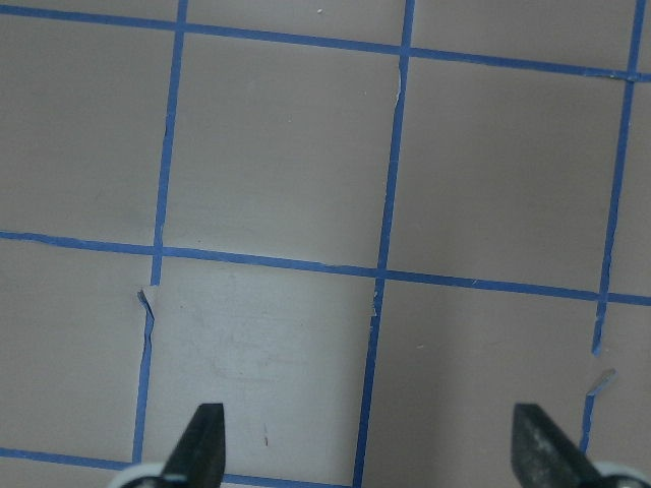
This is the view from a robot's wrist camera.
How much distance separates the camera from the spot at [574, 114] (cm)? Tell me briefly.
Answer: Roughly 50.2 centimeters from the viewpoint.
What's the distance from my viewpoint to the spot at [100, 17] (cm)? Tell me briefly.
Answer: Estimated at 49.6 centimeters.
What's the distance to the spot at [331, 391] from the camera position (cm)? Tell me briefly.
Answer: Around 50.8 centimeters.
